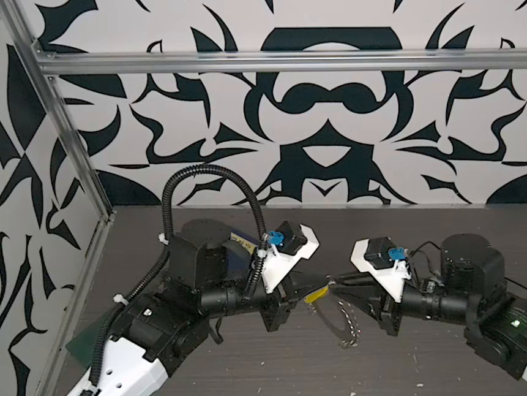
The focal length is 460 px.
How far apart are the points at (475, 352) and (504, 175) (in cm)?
78.6
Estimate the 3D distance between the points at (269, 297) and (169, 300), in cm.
12.4
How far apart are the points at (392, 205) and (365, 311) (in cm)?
66.9
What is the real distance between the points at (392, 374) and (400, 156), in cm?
53.9
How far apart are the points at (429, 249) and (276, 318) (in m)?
0.213
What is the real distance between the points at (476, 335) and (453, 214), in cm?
78.5
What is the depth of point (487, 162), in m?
1.175
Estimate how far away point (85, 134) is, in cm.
110.3
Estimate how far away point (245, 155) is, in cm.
114.6
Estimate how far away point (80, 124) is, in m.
1.074
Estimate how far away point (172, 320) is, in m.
0.498
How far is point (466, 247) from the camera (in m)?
0.539
